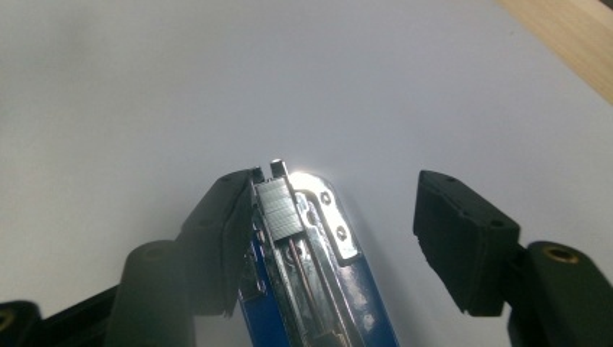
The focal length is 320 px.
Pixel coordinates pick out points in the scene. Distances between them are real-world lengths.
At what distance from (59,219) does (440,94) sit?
222 millimetres

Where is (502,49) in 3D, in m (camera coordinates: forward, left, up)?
(0.202, -0.127, 0.080)

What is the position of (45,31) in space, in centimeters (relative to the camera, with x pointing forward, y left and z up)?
(23.2, 19.3, 10.5)

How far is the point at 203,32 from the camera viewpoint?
0.734ft

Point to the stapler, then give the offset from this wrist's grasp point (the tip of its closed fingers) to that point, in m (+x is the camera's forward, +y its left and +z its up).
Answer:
[318,239], offset (0.015, 0.004, -0.020)

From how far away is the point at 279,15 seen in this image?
22.9 cm

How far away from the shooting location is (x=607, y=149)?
166 millimetres

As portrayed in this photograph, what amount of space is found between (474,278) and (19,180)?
225 mm

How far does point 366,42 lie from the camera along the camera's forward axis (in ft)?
0.694

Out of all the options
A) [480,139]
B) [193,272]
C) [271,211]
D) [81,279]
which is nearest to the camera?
[193,272]

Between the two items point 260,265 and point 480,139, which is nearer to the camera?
point 260,265

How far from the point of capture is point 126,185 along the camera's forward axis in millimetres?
170

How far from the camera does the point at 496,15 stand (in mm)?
217

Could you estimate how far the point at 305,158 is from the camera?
0.566 ft

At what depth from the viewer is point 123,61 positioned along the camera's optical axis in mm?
214

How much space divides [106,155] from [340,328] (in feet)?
0.522

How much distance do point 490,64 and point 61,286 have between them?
26.7cm

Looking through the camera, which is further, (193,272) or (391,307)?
(391,307)
